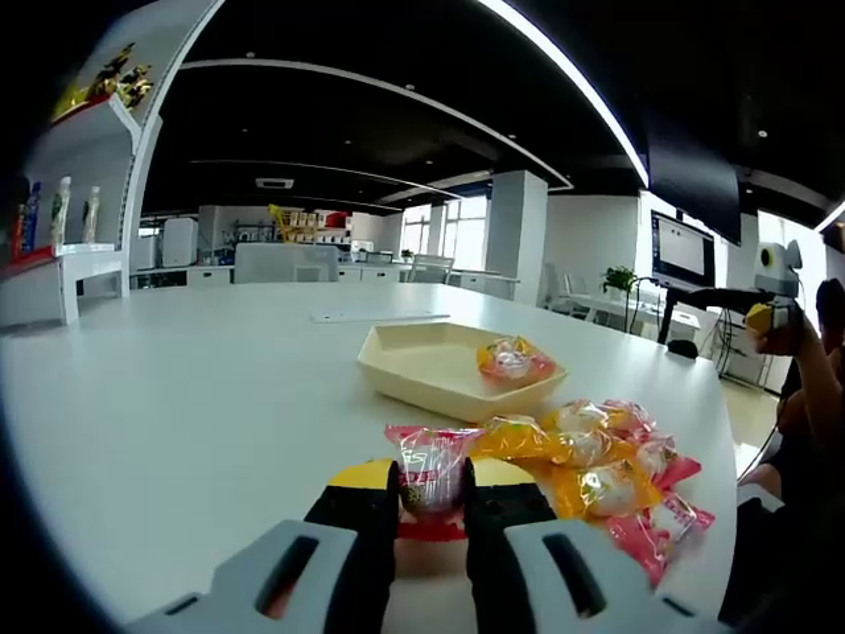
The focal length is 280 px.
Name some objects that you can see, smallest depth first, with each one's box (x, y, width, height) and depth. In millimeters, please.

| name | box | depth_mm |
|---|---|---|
| orange candy package | [552, 460, 109, 59] | 102 |
| orange candy package | [471, 415, 101, 49] | 153 |
| orange candy package | [477, 337, 80, 51] | 269 |
| cream plastic tray | [358, 322, 208, 101] | 305 |
| white office chair | [234, 243, 105, 41] | 901 |
| green potted plant | [601, 267, 35, 33] | 2268 |
| white office chair | [407, 255, 47, 29] | 2906 |

